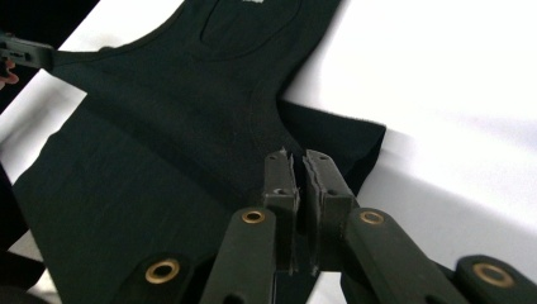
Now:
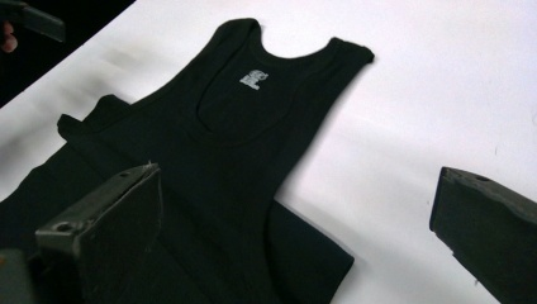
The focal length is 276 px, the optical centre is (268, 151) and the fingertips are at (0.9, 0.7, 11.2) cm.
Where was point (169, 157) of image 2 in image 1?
[175, 77]
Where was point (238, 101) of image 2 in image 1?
[243, 18]
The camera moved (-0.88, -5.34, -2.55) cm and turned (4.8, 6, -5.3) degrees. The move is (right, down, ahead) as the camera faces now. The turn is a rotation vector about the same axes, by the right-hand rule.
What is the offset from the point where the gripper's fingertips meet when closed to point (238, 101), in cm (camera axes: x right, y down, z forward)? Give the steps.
In image 1: (243, 18)
Lens distortion: small
Corrected for the turn = (243, 18) rotated by (-4.8, -6, 5.3) degrees = (226, 41)
Disparity in y = 41 - 101 = -60 px
Pixels from centre = 41 - 151 = -110 px
Depth = (focal length × move down - pixels from centre × move ahead) / disparity = (276 × (-5.34) - (-110) × (-2.55)) / (-60) = (-1473.84 - 280.5) / (-60) = -1754.34 / (-60) = 29.2 cm
Right of the camera = (x - centre x) × depth / focal length = (238 - 268) × 29.2 / 276 = -3.2 cm
Down from the camera = (y - centre y) × depth / focal length = (101 - 151) × 29.2 / 276 = -5.3 cm
From the fingertips = (right, down, depth) - fingertips = (-3.2, -5.3, 29.2) - (0.9, 0.7, 11.2) = (-4.1, -6.0, 18.0) cm
Between the fingers? no
